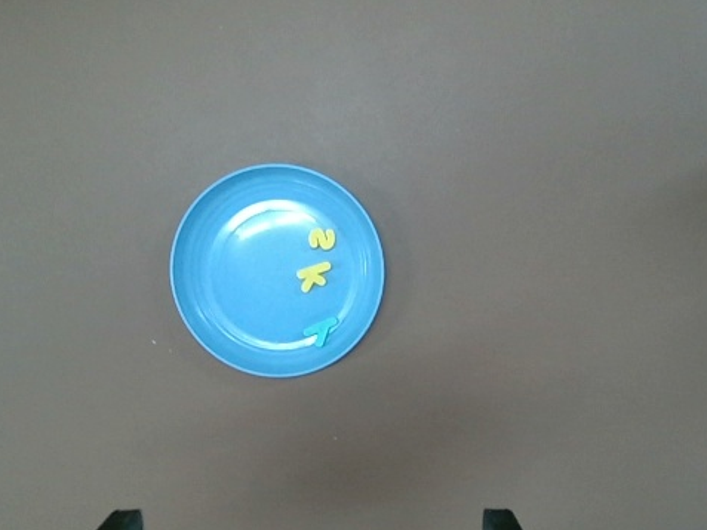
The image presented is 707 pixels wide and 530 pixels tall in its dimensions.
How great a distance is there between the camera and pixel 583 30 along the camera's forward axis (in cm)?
55.4

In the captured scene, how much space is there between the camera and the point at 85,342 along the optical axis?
0.55 metres

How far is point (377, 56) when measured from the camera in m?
0.55

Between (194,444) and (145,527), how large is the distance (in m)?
0.10

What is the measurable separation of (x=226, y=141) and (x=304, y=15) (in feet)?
0.45

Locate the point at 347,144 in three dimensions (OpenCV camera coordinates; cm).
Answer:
(-0.6, -11.4, 55.3)

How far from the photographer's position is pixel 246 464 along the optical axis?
0.56m

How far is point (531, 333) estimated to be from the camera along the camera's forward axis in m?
0.56

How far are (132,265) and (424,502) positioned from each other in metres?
0.37

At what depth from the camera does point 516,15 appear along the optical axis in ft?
1.81

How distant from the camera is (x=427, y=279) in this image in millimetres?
559

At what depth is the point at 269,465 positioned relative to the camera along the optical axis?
563 mm

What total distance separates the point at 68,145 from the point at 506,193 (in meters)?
0.42

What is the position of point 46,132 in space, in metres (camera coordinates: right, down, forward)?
(-0.289, -0.125, 0.546)

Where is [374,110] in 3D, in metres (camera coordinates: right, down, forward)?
(0.019, -0.145, 0.552)

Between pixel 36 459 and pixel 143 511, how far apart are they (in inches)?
4.65

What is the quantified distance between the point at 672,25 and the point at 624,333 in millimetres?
296

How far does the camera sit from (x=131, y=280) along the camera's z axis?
21.78 inches
